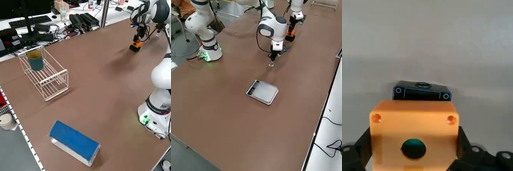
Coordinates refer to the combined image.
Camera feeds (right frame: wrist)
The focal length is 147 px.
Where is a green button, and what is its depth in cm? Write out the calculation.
Location: (414, 147)
Opposite edges: (405, 140), (421, 156)
Size in the image = √((421 − 405)² + (156 − 140)²) = 23 px
True size ≈ 2.0 cm
Depth = focal length × true size / size in the image = 147 × 2.0 / 23 = 12.8 cm
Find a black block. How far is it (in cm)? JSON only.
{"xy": [421, 92], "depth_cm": 17.3}
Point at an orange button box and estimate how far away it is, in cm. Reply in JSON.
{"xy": [414, 116], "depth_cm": 12.3}
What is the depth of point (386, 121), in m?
0.123
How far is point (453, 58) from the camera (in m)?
0.198
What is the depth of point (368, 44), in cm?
19.5
